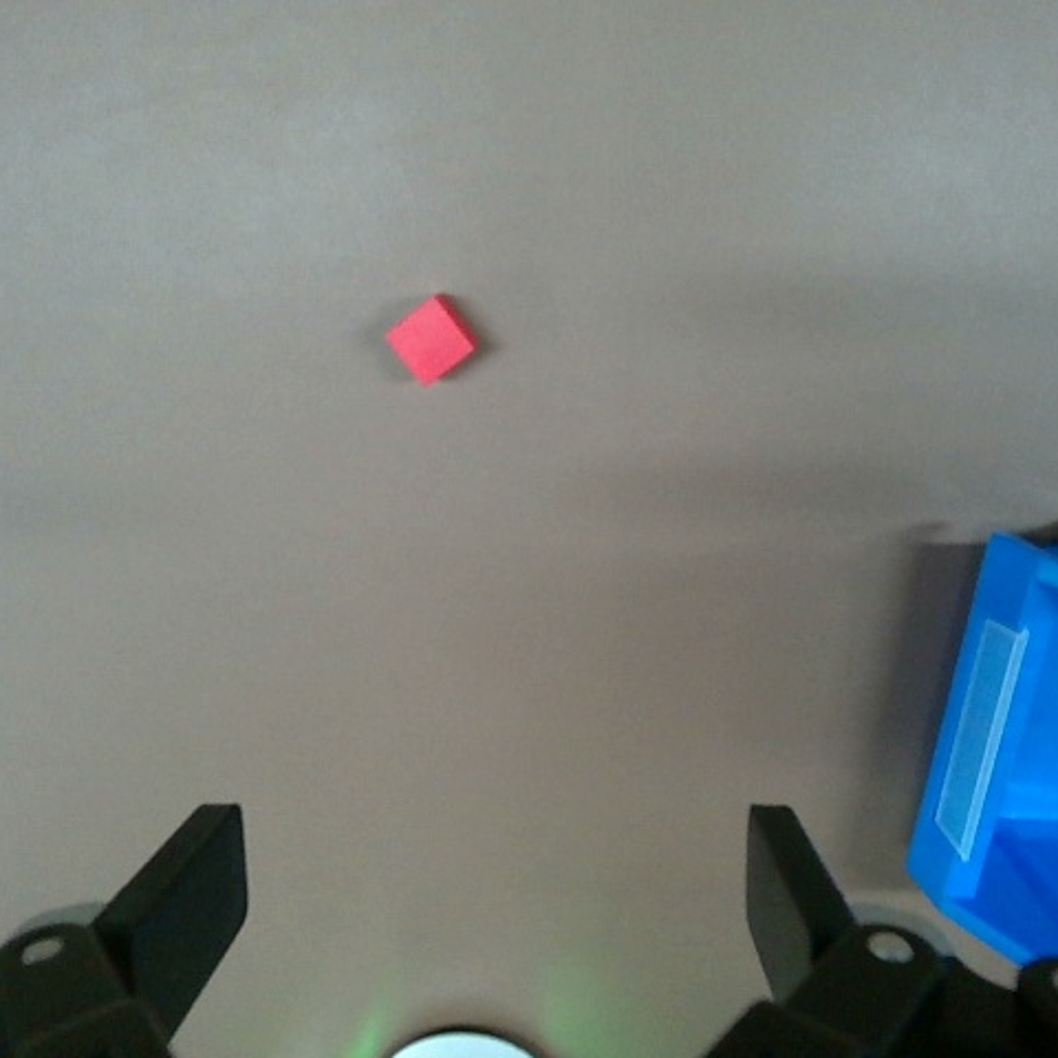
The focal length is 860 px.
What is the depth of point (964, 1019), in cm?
9.9
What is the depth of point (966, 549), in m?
0.518
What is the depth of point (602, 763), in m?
0.565
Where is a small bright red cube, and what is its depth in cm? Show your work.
Pixel: (435, 340)
Edge pixels: (403, 362), (460, 317)
Size in pixels = √((460 - 403)² + (362 - 317)²) = 73 px
True size ≈ 3.9 cm
Depth = focal length × true size / size in pixels = 860 × 3.9 / 73 = 45.9 cm
